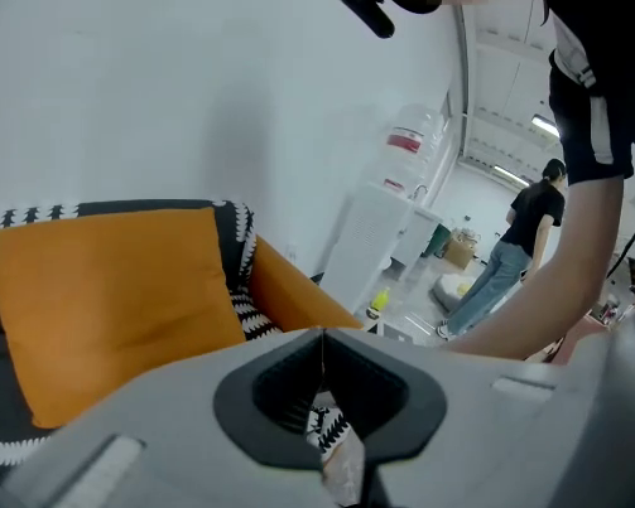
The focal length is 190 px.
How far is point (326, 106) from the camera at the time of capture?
2.109 feet

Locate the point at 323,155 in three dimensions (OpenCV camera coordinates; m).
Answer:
(0.027, -0.446, 0.792)

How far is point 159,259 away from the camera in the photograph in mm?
326

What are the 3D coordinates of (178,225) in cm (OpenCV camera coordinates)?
(-31.9, -6.1, 38.0)

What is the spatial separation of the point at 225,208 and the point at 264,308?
1.130ft

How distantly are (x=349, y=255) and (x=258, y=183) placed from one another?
68.1 centimetres

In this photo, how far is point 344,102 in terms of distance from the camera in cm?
68.7

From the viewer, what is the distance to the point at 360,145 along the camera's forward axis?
3.055 ft

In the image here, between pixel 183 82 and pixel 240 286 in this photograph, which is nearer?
pixel 183 82

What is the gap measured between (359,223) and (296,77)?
0.763 metres

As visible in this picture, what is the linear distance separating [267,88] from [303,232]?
0.676 meters

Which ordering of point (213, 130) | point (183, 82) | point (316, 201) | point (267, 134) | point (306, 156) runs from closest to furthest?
1. point (183, 82)
2. point (213, 130)
3. point (267, 134)
4. point (306, 156)
5. point (316, 201)

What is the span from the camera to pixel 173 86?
0.289m

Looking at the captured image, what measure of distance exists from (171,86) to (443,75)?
8.114 ft

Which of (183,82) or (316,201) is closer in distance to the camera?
(183,82)

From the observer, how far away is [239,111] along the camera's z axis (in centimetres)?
44.9

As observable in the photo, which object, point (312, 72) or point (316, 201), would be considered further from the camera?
point (316, 201)

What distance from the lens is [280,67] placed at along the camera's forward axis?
0.435m

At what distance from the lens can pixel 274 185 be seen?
2.308ft

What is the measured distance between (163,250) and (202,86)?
0.420m

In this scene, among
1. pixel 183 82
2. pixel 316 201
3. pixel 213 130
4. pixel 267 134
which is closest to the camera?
pixel 183 82

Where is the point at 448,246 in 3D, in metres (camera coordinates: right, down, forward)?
(2.935, -0.123, 3.735)

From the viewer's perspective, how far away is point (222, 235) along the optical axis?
0.550 m
